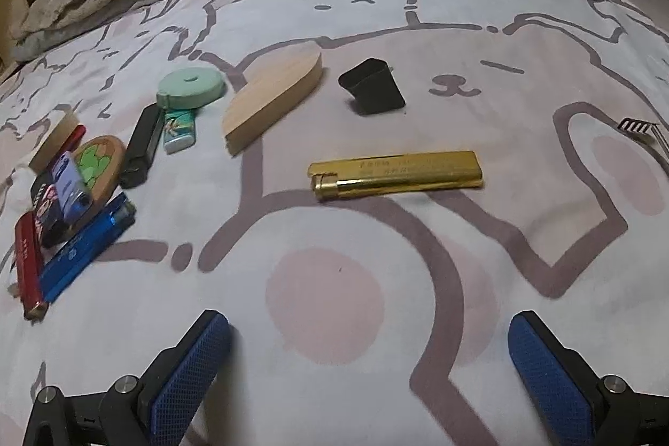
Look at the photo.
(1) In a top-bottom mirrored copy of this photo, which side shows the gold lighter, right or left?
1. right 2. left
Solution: 1
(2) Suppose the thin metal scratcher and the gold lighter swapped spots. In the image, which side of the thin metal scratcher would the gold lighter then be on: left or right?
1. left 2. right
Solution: 2
